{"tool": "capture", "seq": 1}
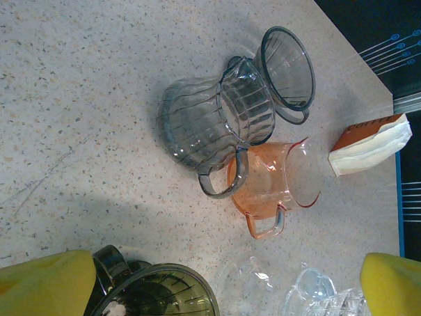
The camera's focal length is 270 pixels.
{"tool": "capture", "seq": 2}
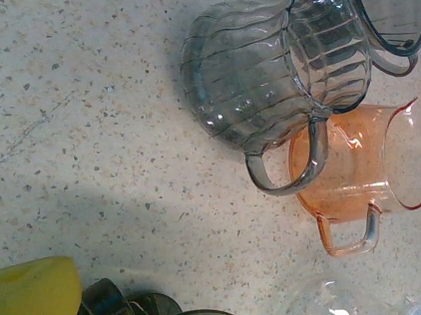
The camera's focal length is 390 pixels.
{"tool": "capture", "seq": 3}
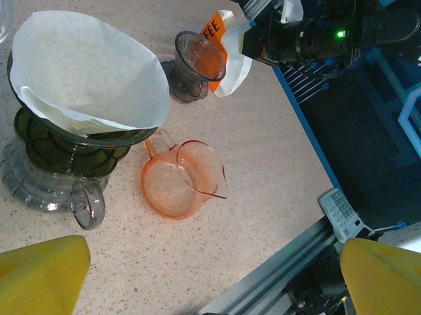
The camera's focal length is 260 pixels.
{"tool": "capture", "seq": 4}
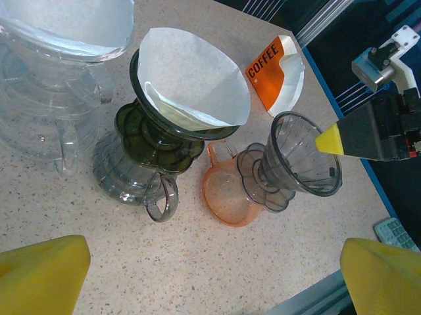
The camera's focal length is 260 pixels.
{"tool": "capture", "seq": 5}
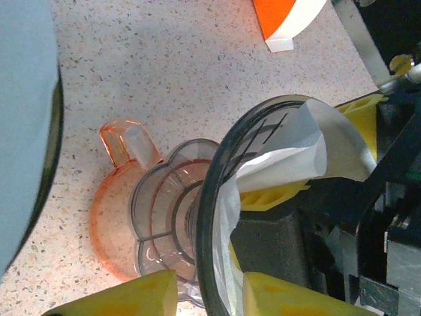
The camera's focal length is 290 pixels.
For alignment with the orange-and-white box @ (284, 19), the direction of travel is right.
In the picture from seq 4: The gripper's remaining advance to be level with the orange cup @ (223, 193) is 0.264 m.
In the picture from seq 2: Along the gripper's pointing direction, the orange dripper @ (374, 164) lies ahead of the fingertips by 0.159 m.
